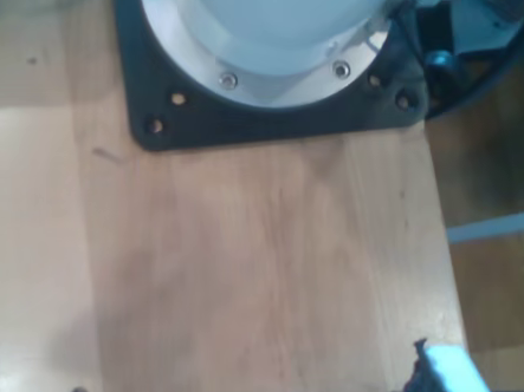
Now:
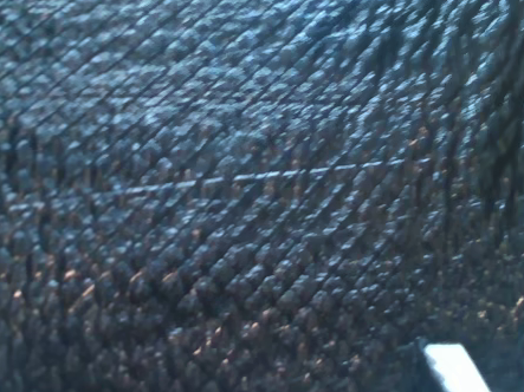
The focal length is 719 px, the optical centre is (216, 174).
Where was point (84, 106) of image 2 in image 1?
out of view
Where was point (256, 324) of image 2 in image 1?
out of view
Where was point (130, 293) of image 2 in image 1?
out of view
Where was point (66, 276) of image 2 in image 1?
out of view
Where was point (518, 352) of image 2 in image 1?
out of view
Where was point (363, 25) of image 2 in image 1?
out of view
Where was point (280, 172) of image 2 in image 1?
out of view
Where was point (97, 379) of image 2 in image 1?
out of view
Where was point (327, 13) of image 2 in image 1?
out of view
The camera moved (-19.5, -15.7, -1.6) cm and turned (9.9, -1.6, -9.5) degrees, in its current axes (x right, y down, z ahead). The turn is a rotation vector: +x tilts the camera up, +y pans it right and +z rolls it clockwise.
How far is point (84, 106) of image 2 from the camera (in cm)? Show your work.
In image 1: out of view, so can't triangulate
Depth by eye ≈ 28.6 cm
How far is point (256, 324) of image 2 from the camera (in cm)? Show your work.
In image 1: out of view, so can't triangulate
Depth by eye ≈ 26.3 cm
